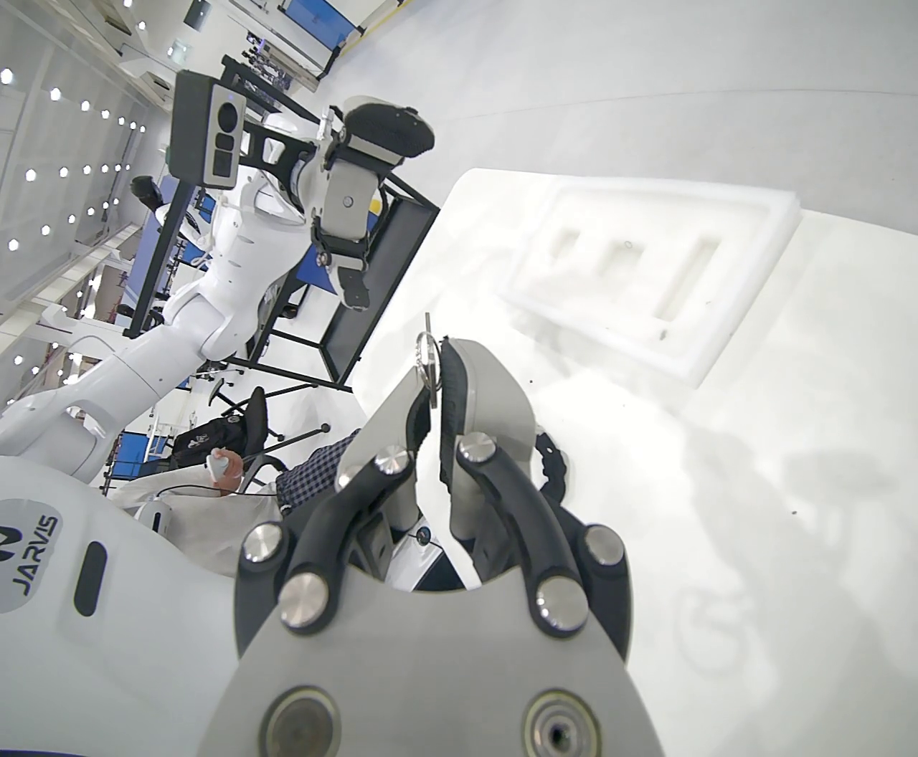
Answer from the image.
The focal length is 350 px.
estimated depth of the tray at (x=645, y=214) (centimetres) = 41
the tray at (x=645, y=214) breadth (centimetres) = 21
